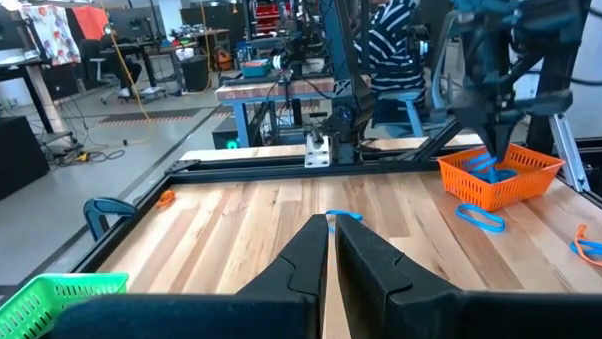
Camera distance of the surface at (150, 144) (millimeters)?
3641 mm

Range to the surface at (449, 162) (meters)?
0.545 m

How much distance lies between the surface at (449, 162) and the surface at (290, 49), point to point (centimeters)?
118.4 cm

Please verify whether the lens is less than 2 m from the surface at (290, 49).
Yes

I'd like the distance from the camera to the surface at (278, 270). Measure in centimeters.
6.6 cm

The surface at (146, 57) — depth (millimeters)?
4930 mm

